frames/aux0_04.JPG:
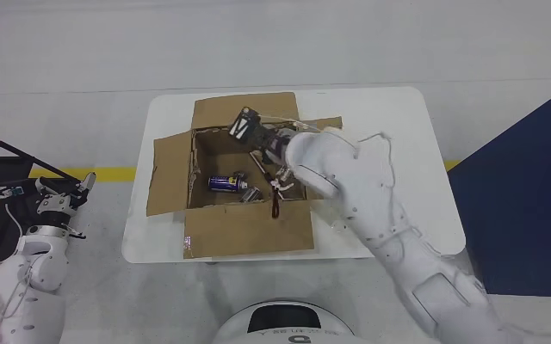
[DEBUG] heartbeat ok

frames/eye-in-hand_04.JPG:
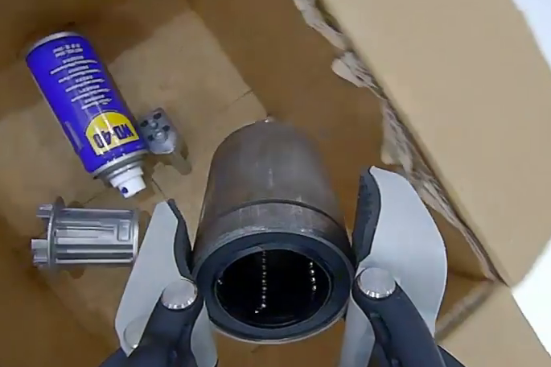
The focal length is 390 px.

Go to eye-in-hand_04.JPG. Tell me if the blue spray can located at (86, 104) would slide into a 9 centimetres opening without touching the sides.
yes
